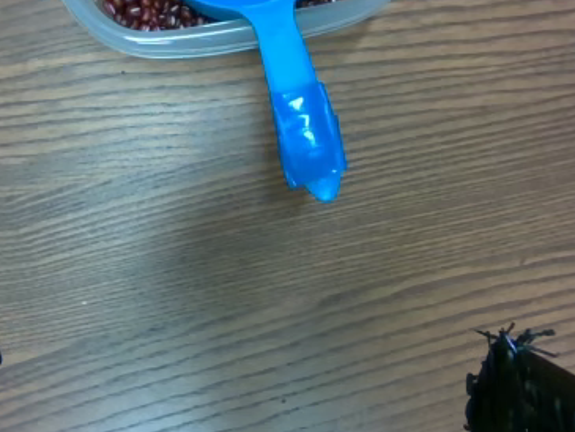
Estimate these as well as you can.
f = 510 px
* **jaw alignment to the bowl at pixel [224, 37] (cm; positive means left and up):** +0.6, +3.7
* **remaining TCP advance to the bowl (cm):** 15.5
